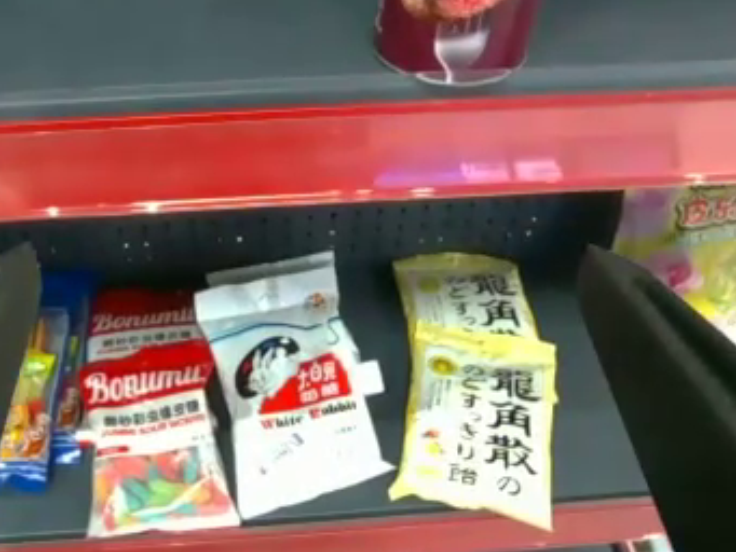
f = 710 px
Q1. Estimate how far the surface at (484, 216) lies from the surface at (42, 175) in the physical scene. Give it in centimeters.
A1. 57.3

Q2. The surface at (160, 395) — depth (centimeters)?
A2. 61.2

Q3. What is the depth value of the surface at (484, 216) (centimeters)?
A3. 78.6

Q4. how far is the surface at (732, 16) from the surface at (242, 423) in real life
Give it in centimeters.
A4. 45.3

